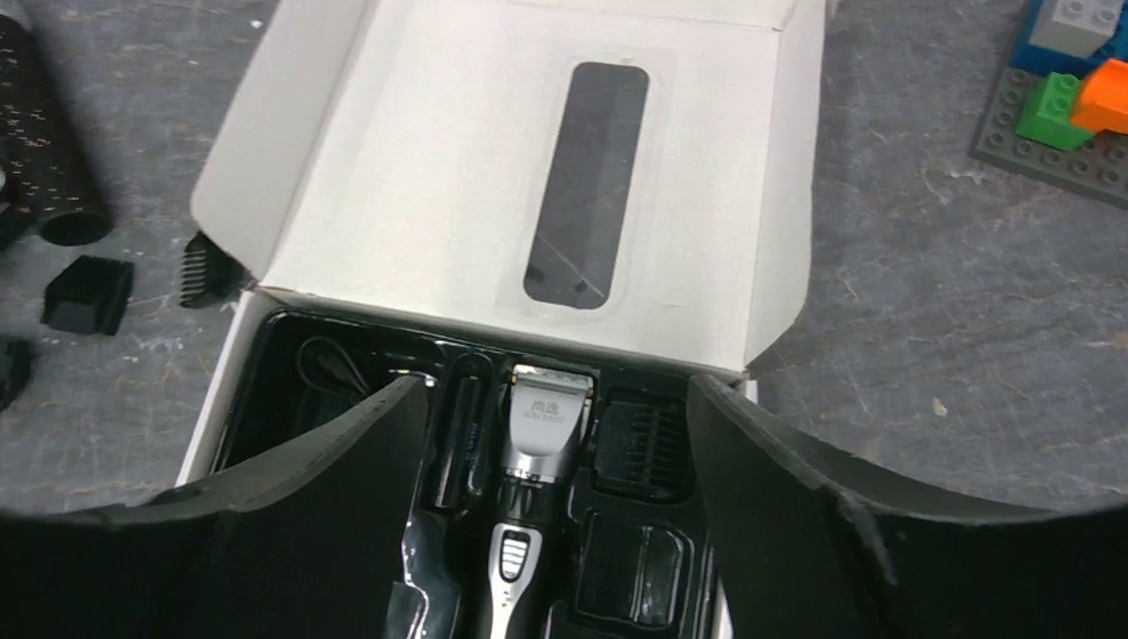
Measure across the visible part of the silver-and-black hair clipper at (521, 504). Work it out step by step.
True span ≈ 3.3 cm
Edge pixels: (498, 501), (564, 510)
Span in the image = √((564 - 498)² + (510 - 501)²) = 67 px
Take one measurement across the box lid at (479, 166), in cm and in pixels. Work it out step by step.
True span ≈ 27.7 cm
Edge pixels: (214, 147), (810, 190)
Span in the image = √((810 - 214)² + (190 - 147)²) = 598 px
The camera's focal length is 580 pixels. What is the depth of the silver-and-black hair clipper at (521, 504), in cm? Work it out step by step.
Depth = focal length × true span / span in the image = 580 × 3.3 / 67 = 28.6 cm
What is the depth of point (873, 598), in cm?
6.3
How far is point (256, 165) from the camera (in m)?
0.293
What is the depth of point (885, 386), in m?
0.326
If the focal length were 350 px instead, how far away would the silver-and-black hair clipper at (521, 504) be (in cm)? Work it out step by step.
Depth = focal length × true span / span in the image = 350 × 3.3 / 67 = 17.2 cm
